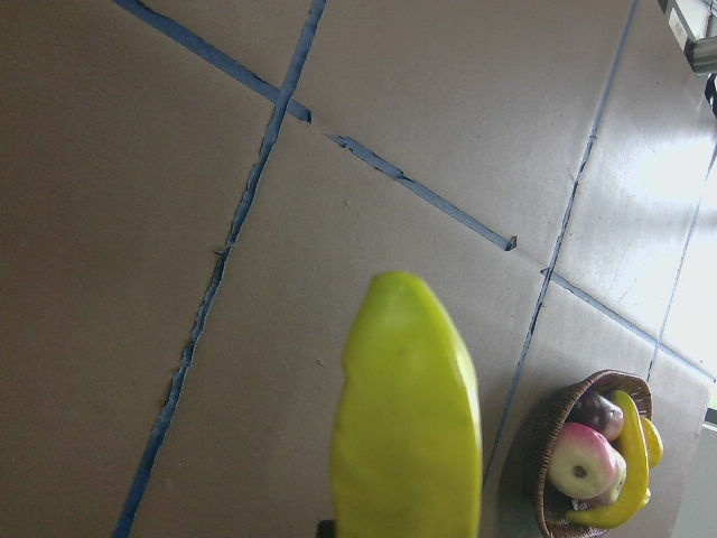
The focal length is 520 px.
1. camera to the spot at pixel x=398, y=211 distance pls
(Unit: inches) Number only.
17.2
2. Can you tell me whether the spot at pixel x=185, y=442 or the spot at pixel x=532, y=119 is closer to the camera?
spot at pixel x=185, y=442
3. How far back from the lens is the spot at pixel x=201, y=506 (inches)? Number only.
14.2
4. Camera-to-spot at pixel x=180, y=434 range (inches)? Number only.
13.5
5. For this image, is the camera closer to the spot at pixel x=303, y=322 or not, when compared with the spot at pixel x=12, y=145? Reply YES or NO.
NO
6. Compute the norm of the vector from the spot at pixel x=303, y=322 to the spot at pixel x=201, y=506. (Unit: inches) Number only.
5.7
